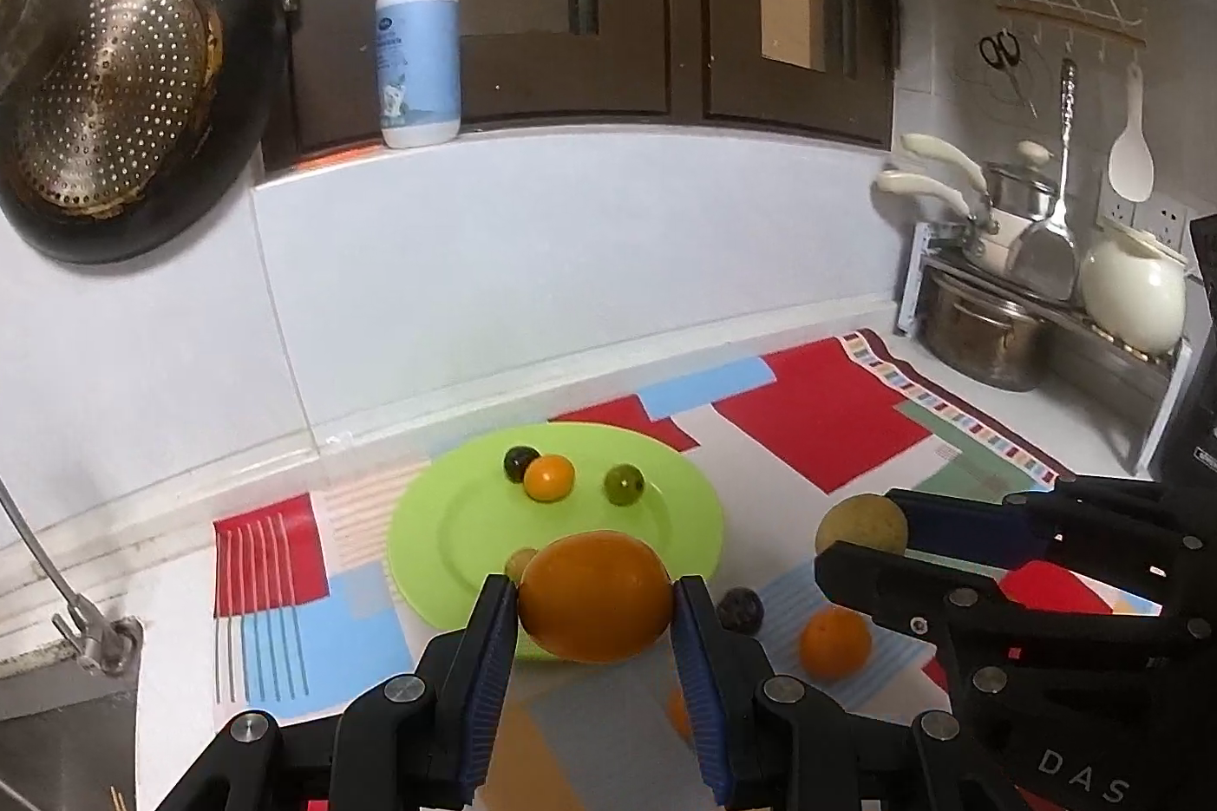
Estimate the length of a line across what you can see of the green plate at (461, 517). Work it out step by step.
True size ≈ 22.1 cm
Opposite edges: (386, 548), (709, 483)
Size in the image = √((709 − 386)² + (548 − 483)²) = 329 px
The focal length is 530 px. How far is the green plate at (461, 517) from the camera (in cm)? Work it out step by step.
Depth = focal length × true size / size in the image = 530 × 22.1 / 329 = 35.6 cm
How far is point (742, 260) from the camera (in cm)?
48.4
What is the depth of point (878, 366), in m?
0.551
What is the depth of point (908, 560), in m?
0.117
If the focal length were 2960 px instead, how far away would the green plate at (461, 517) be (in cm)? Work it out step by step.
Depth = focal length × true size / size in the image = 2960 × 22.1 / 329 = 198.8 cm
